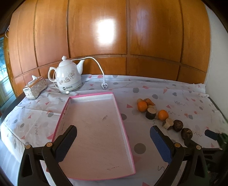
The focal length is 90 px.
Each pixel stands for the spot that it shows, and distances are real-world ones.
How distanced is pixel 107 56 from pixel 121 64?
10.3 centimetres

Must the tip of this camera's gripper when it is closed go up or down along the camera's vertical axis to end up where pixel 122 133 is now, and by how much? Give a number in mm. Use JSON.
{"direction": "down", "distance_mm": 55}

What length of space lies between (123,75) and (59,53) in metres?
0.48

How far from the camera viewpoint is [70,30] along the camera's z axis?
14.90 inches

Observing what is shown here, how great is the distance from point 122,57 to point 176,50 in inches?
15.21

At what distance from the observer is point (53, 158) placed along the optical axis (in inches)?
1.78

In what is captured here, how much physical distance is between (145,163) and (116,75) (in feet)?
1.51

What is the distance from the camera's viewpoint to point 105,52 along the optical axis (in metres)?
0.47

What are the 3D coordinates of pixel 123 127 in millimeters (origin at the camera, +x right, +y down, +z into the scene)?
(25, 69, 207)

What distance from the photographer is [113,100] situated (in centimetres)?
35.0

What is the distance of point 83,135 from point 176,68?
65.7 cm

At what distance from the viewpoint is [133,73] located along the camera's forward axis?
534mm

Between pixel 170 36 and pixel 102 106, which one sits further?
pixel 170 36

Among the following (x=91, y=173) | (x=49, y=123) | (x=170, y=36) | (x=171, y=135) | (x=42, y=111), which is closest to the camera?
(x=91, y=173)

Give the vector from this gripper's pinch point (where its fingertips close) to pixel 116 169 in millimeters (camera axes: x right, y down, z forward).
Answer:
(6, 114, 12)

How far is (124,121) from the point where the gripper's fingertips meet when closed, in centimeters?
14.1

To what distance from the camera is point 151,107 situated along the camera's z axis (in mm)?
295

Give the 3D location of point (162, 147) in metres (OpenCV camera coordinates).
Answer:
(0.050, 0.049, 0.069)

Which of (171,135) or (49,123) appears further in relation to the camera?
(49,123)

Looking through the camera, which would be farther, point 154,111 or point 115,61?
point 115,61

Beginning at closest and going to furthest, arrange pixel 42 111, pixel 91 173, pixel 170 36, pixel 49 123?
pixel 91 173 → pixel 49 123 → pixel 42 111 → pixel 170 36

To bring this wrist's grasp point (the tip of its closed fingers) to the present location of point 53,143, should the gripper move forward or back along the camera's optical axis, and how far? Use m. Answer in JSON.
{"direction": "back", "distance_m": 0.067}

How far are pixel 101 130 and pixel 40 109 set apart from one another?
33.3cm

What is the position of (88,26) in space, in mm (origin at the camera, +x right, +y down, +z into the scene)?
(-144, -435, 370)

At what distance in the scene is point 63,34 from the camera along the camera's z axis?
0.39 metres

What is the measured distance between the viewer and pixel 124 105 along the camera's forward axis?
333 mm

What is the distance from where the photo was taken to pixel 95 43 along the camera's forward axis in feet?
1.44
